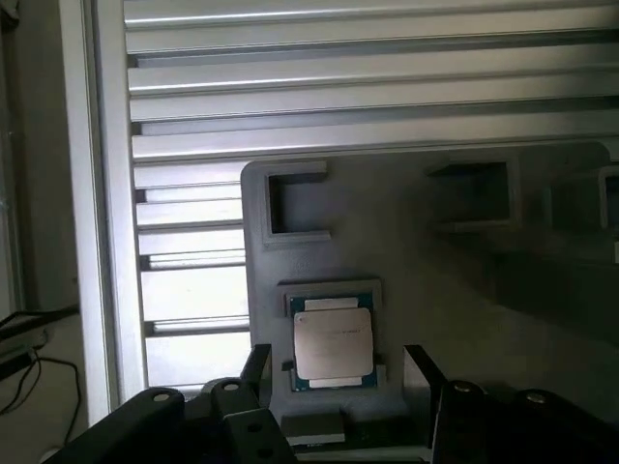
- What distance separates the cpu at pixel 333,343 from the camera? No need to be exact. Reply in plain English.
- The cpu at pixel 333,343 lies at roughly 8 inches from the camera.
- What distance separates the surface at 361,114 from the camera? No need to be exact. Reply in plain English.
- The surface at 361,114 lies at roughly 9 inches from the camera.
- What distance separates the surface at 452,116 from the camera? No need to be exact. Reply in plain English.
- The surface at 452,116 lies at roughly 9 inches from the camera.
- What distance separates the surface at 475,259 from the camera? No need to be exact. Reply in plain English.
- The surface at 475,259 lies at roughly 9 inches from the camera.
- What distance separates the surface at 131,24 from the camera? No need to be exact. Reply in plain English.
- The surface at 131,24 lies at roughly 9 inches from the camera.
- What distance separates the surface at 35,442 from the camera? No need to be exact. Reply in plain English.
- The surface at 35,442 lies at roughly 41 inches from the camera.
